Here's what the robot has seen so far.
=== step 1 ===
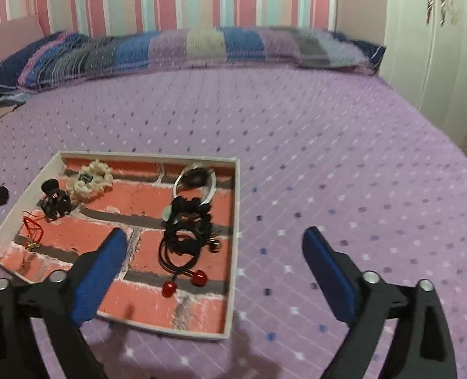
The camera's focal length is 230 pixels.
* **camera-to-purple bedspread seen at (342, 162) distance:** 15 inches.
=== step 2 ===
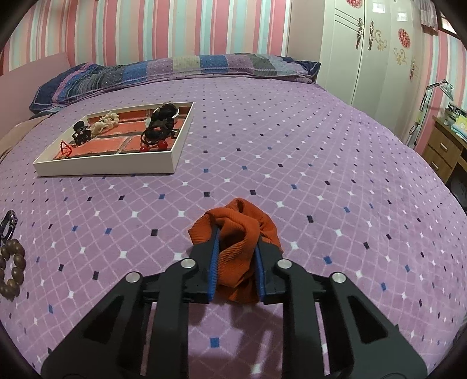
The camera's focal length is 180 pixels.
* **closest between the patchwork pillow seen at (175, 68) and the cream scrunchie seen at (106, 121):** The cream scrunchie.
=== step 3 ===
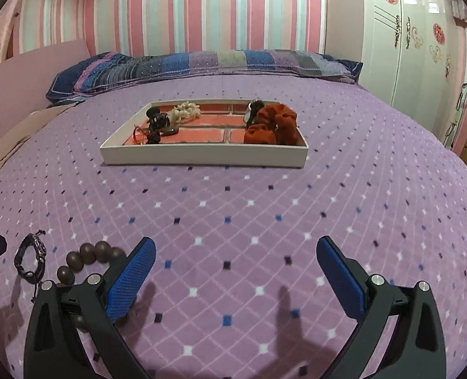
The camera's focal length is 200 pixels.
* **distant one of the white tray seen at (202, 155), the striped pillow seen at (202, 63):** The striped pillow.
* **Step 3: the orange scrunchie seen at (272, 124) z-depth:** 12 inches.
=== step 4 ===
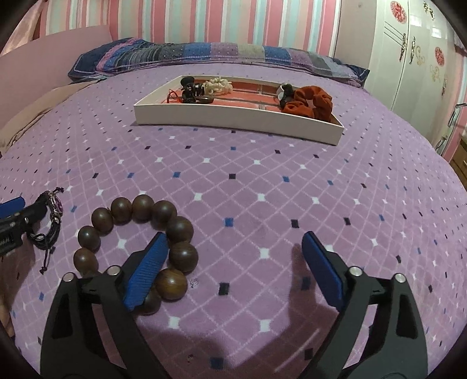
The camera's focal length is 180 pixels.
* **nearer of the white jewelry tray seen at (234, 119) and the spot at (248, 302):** The spot at (248, 302).
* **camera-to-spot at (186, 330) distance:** 3 inches.
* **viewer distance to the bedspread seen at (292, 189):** 6 inches.
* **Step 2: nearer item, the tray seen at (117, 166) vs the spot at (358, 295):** The spot at (358, 295).
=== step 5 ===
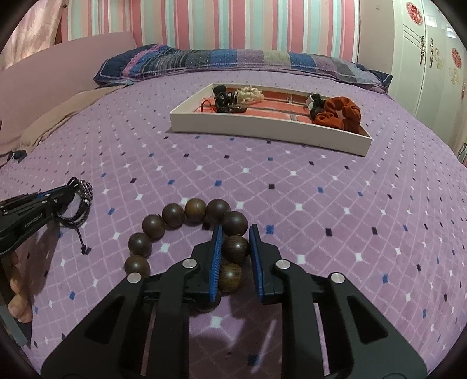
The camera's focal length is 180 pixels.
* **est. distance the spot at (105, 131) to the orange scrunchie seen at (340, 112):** 19 inches.
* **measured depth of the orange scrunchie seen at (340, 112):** 10 inches.
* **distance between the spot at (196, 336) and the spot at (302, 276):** 3 inches.
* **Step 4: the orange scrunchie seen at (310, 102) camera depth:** 11 inches.
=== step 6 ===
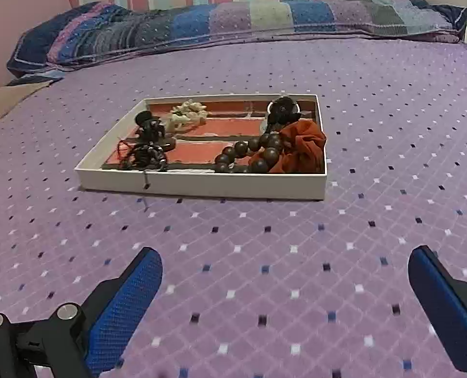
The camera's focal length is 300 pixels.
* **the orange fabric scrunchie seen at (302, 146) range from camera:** 13 inches.
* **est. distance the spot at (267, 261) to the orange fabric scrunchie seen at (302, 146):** 5 inches.
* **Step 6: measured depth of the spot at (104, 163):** 17 inches.
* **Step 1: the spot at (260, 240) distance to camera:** 11 inches.
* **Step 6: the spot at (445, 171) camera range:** 13 inches.
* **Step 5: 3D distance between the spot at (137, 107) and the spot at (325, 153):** 19 inches.
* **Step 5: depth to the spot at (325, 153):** 9 inches.
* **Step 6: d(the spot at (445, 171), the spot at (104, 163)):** 19 inches.
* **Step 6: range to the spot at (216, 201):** 14 inches.
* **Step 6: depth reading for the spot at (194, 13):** 43 inches.
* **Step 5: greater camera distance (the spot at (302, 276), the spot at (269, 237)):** The spot at (269, 237).
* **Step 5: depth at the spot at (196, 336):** 3 inches.
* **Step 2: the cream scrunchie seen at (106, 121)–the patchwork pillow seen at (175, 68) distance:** 30 inches.
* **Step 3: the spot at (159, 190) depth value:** 9 inches.
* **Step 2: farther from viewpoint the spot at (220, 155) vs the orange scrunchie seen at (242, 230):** The spot at (220, 155).
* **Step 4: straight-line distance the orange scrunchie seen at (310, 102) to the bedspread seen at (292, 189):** 8 inches.
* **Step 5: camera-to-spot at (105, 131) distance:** 13 inches.
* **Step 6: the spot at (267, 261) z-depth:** 10 inches.
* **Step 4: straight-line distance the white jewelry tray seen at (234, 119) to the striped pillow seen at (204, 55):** 36 inches.
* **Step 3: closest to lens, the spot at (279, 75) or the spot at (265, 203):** The spot at (265, 203).
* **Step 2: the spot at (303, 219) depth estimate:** 7 inches.
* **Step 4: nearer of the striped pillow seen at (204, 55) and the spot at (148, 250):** The spot at (148, 250).
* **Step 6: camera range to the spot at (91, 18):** 53 inches.
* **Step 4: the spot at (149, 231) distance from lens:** 5 inches.
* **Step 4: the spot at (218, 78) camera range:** 15 inches.
